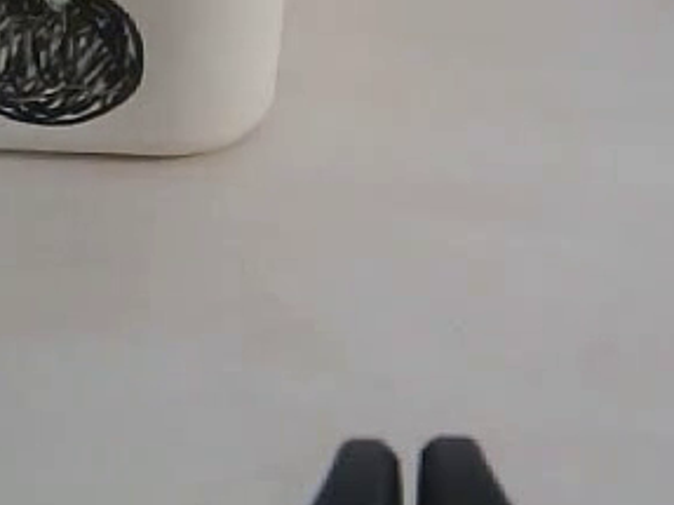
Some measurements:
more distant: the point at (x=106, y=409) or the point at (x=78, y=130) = The point at (x=78, y=130)
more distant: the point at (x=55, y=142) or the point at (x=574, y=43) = The point at (x=574, y=43)
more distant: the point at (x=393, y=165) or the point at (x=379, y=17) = The point at (x=379, y=17)
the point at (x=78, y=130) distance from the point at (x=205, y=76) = 56 mm
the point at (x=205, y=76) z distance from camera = 463 mm
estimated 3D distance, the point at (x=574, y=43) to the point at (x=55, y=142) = 282 mm
